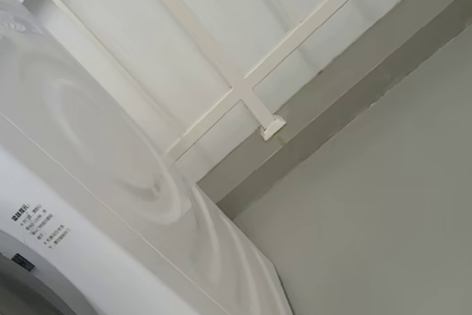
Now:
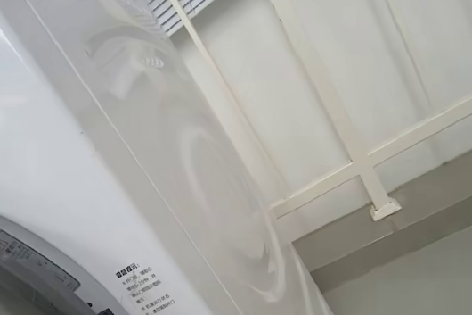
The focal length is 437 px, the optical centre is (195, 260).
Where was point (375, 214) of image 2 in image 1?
[265, 134]
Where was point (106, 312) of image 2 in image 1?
[17, 257]
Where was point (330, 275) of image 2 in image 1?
[238, 199]
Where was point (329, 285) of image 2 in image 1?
[239, 208]
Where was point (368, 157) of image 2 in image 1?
[245, 80]
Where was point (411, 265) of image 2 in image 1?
[303, 170]
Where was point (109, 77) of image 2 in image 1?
out of view
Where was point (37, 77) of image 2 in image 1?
out of view
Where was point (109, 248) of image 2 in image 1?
out of view
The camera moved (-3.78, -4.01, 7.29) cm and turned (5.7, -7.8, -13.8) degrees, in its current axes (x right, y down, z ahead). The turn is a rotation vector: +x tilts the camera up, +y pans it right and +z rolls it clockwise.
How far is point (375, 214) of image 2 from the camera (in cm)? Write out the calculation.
In image 1: (265, 134)
Lens distortion: small
Corrected for the turn = (265, 134) rotated by (-5.7, 7.8, 13.8) degrees = (349, 204)
Disparity in x = 349 - 375 = -26 px
Pixels from centre = 349 - 195 = 154 px
Depth = (focal length × move right - pixels from centre × move ahead) / disparity = (437 × (-3.78) - 154 × 7.29) / (-26) = (-1651.86 - 1122.66) / (-26) = -2774.52 / (-26) = 106.7 cm
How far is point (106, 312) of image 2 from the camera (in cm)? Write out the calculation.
In image 1: (17, 257)
Lens distortion: small
Corrected for the turn = (17, 257) rotated by (-5.7, 7.8, 13.8) degrees = (83, 266)
Disparity in y = 266 - 312 = -46 px
Pixels from centre = 266 - 260 = 6 px
Depth = (focal length × move down - pixels from centre × move ahead) / disparity = (437 × (-4.01) - 6 × 7.29) / (-46) = (-1752.37 - 43.74) / (-46) = -1796.11 / (-46) = 39.0 cm
